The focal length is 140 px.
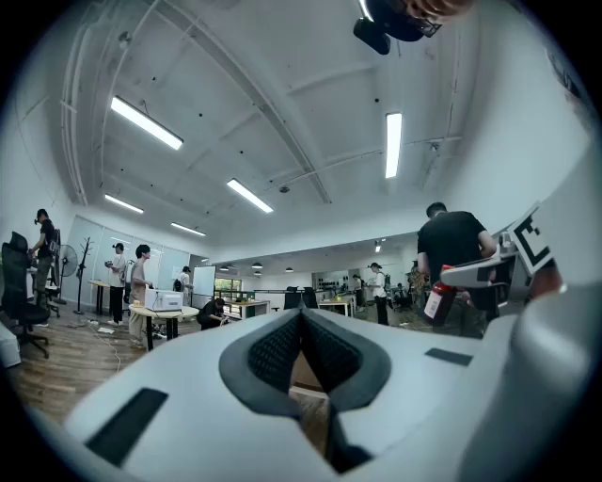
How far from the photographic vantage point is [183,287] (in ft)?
11.539

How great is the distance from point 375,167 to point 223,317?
15.835 feet

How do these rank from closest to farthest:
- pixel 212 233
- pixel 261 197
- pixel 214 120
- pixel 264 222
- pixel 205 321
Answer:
1. pixel 214 120
2. pixel 205 321
3. pixel 261 197
4. pixel 264 222
5. pixel 212 233

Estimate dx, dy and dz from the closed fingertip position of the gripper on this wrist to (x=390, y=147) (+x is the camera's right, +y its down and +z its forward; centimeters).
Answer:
(126.8, -135.5, 145.6)

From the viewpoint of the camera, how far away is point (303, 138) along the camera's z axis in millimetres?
2170

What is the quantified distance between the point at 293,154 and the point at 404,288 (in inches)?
236.25

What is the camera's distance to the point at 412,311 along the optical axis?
146.12 inches

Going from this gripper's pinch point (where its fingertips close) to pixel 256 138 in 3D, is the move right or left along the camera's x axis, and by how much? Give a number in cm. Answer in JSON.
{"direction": "left", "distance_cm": 79.9}

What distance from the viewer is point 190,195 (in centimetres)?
357.0

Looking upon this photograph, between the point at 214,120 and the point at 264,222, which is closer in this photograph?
the point at 214,120

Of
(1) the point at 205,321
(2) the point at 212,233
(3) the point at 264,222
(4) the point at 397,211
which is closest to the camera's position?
(1) the point at 205,321

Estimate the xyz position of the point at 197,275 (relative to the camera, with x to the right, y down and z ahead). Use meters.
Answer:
(-3.265, 1.118, 3.890)

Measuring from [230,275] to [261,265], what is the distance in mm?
1454

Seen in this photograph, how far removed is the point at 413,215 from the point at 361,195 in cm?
139.5

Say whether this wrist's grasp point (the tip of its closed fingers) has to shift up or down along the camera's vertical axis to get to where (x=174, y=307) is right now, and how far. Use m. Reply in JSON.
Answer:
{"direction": "down", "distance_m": 0.805}

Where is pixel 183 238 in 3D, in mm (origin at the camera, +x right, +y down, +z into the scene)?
(-4482, -69, 4618)

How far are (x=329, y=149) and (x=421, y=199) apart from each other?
2.557 m

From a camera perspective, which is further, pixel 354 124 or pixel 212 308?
pixel 212 308

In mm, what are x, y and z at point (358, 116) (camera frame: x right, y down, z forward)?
(929, -1944, 1697)

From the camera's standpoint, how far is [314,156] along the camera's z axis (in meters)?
2.541

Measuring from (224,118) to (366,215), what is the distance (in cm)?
361.4

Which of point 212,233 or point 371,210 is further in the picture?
point 212,233

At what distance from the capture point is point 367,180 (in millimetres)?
3118

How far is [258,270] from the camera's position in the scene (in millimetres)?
6551

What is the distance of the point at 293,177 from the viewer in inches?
126.03

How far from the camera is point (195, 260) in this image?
5.275m

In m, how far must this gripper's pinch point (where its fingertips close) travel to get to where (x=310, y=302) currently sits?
3.334
